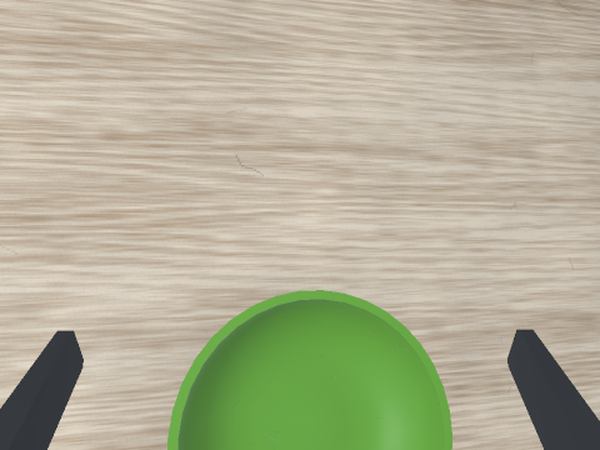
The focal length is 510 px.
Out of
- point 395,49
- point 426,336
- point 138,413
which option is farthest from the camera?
point 395,49

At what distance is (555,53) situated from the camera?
251 millimetres

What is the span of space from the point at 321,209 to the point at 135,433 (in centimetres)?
10.5

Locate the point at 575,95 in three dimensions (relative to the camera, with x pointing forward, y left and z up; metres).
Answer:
(0.248, -0.134, 0.063)

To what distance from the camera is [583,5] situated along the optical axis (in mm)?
262

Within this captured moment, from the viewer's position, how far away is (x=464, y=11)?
243 mm

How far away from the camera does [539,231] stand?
22.6cm

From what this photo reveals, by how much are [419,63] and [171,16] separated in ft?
0.358

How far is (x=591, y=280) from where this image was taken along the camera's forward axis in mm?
227

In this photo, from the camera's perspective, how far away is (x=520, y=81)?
0.794 feet

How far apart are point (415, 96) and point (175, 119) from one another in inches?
4.12

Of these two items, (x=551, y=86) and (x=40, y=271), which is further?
(x=551, y=86)

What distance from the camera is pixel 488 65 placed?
0.240 m

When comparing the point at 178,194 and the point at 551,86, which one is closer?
the point at 178,194

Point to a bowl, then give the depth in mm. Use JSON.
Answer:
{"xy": [311, 381], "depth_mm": 185}

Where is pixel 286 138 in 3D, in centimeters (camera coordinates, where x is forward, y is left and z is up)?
(20.8, 0.5, 3.5)

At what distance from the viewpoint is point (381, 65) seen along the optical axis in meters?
0.226

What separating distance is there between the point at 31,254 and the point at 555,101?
236mm
